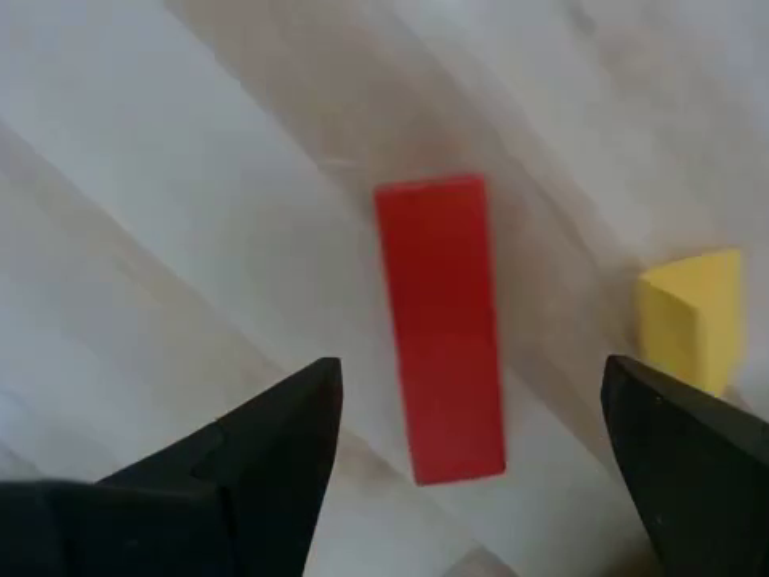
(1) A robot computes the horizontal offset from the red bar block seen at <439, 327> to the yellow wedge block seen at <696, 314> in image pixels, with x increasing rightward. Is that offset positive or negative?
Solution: positive
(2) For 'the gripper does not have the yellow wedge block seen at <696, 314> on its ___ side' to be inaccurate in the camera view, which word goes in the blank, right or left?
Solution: right
